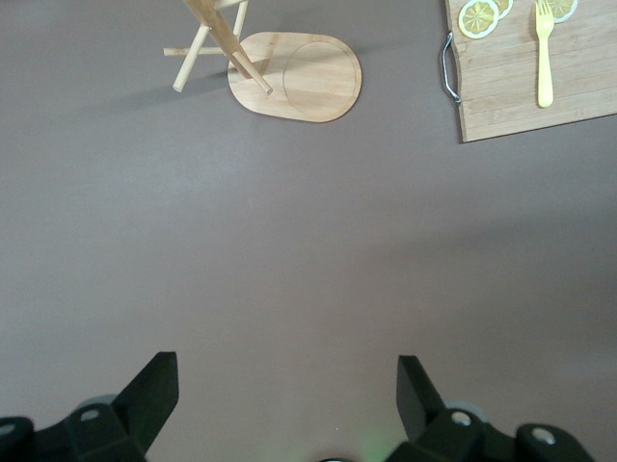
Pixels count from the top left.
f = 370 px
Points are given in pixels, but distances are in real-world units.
[INFO] pixel x=439, y=253 to pixel x=464, y=133 dist: 8.2 inches
[INFO] depth reading for pixel x=542, y=105: 23.6 inches
[INFO] camera depth of pixel x=464, y=133: 24.2 inches
[INFO] pixel x=50, y=248 depth value: 26.4 inches
[INFO] pixel x=274, y=390 to pixel x=50, y=248 straight line: 19.1 inches
[INFO] depth at pixel x=401, y=315: 26.7 inches
[INFO] pixel x=401, y=315 to pixel x=351, y=175 straight line: 10.6 inches
[INFO] depth at pixel x=351, y=175: 25.3 inches
